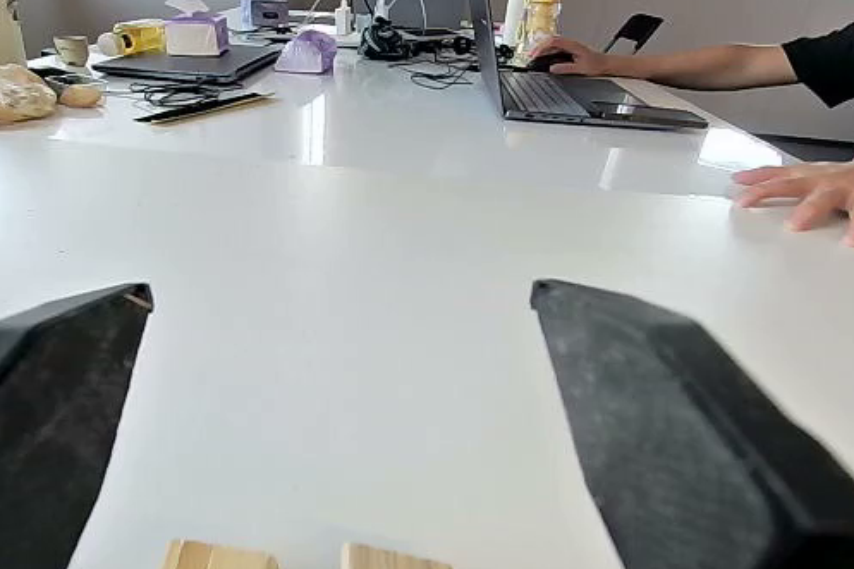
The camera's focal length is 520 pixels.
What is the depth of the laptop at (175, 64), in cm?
81.7
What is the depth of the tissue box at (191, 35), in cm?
84.7
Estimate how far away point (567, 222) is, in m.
0.423
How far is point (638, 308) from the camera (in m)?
0.077
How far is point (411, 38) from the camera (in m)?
1.107
